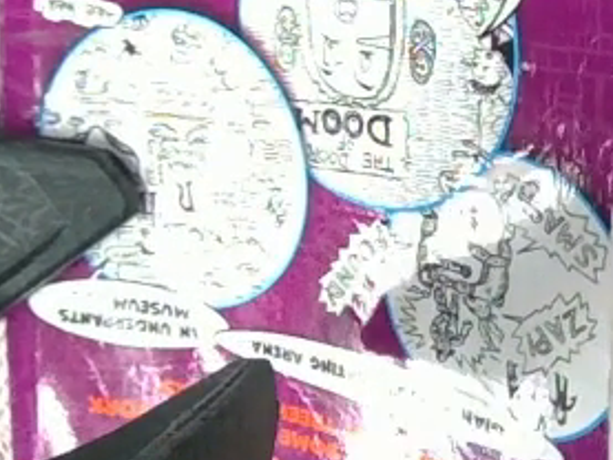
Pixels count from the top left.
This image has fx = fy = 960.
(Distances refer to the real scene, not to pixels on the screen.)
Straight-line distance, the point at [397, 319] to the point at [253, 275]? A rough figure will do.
I get 3cm.

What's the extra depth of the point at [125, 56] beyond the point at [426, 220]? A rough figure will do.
The point at [125, 56] sits 3cm further back.

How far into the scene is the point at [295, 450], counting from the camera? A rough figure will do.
It's roughly 17cm from the lens.

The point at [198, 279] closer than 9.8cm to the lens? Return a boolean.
false

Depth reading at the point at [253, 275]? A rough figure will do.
Roughly 16cm from the viewpoint.

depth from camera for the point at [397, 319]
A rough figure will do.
About 15cm.

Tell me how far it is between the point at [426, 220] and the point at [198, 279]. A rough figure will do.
Approximately 5cm.

